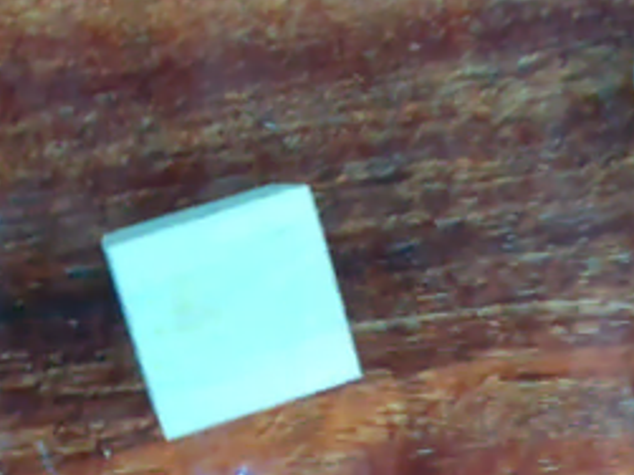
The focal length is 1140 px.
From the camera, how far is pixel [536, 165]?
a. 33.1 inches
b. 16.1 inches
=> b
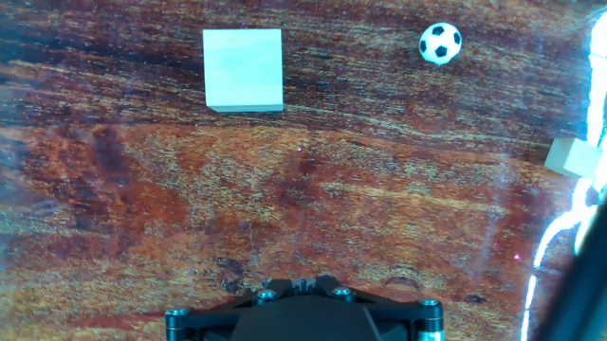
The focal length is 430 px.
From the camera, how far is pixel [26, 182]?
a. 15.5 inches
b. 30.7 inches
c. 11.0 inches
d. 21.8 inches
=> a
